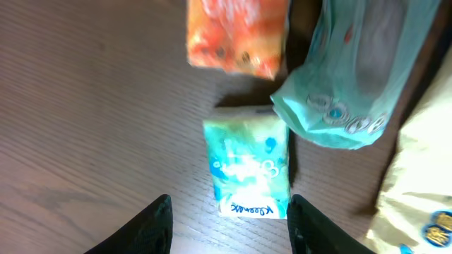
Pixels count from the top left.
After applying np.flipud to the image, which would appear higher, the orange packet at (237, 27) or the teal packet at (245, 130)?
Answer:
the teal packet
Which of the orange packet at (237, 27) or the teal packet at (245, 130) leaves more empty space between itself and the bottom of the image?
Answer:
the orange packet
